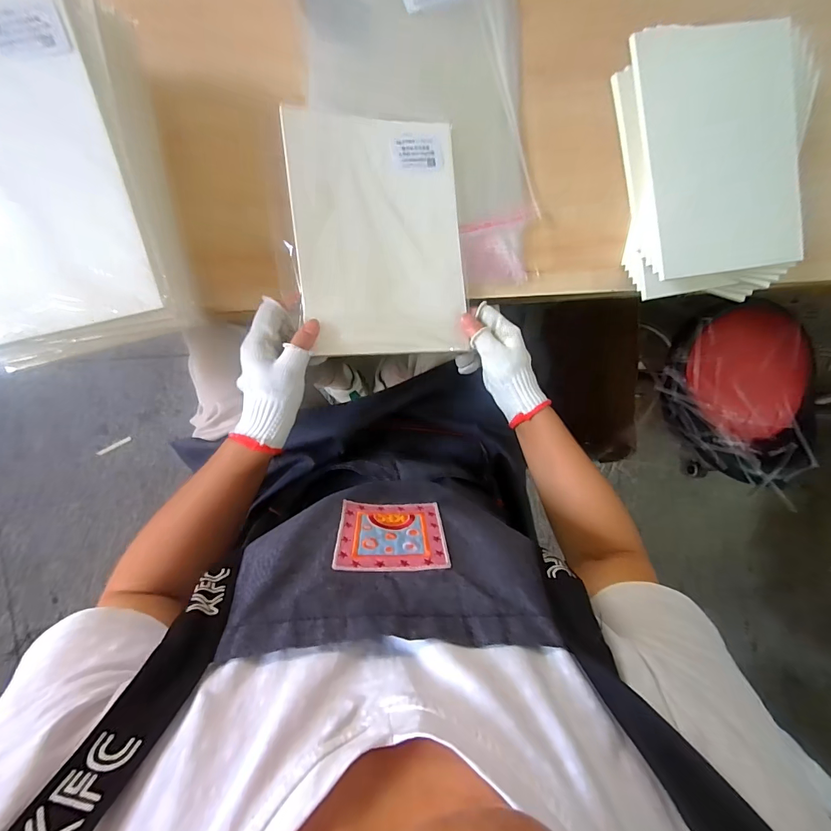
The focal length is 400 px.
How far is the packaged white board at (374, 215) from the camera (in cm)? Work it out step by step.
Opposite edges: (362, 116), (385, 355)
Real size ≈ 25.9 cm
Size in pixels = √((385 - 362)² + (355 - 116)²) = 240 px
Distance from the camera = focal length · real size / size in pixels = 400 · 25.9 / 240 = 43.2 cm
